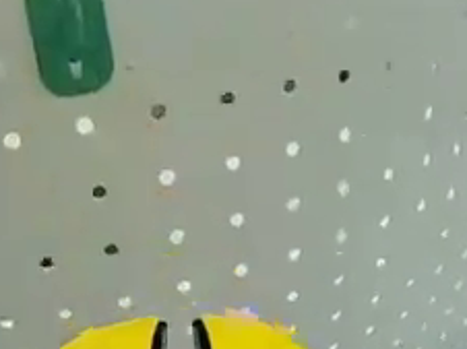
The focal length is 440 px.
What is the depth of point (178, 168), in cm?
16.3
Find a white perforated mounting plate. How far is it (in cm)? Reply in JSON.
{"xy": [366, 127], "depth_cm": 17.9}
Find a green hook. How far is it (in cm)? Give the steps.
Position in the image: (67, 27)
Edge pixels: (29, 35), (106, 22)
Size in pixels = √((106 − 29)² + (35 − 22)²) = 78 px
True size ≈ 2.7 cm
Distance = focal length × true size ÷ size in pixels = 440 × 2.7 ÷ 78 = 15.2 cm
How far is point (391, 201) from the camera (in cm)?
19.3
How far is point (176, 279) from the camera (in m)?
0.175
